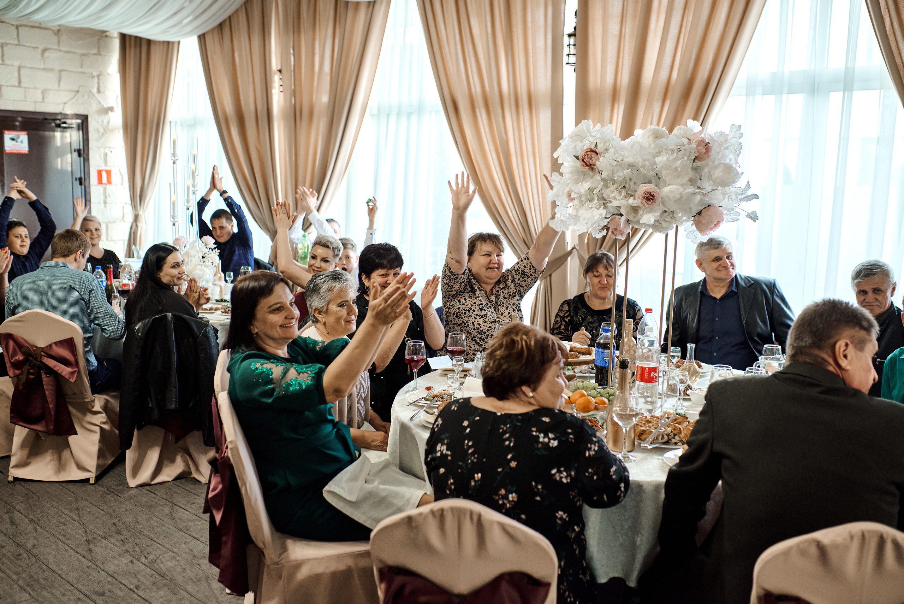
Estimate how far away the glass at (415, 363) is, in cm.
354.1
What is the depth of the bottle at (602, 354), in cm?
338.6
